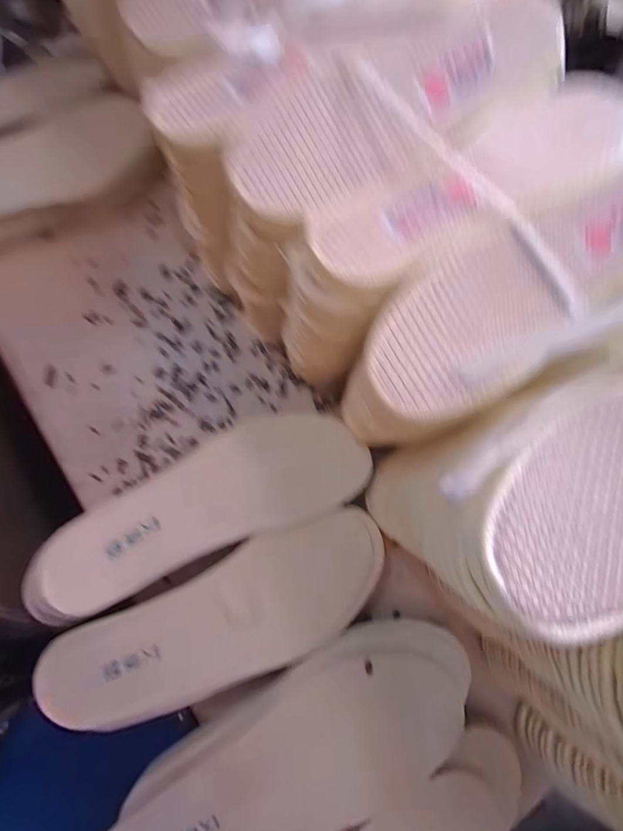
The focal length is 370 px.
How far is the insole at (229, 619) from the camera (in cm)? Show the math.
Endpoints: (45, 714), (384, 544)
Physical size ≈ 28.1 cm
Size in pixels = √((384 − 45)² + (714 − 544)²) = 379 px
Distance = focal length × physical size / size in pixels = 370 × 28.1 / 379 = 27.4 cm
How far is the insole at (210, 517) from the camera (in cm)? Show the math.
Endpoints: (22, 594), (364, 446)
Physical size ≈ 29.1 cm
Size in pixels = √((364 − 22)² + (594 − 446)²) = 373 px
Distance = focal length × physical size / size in pixels = 370 × 29.1 / 373 = 28.9 cm
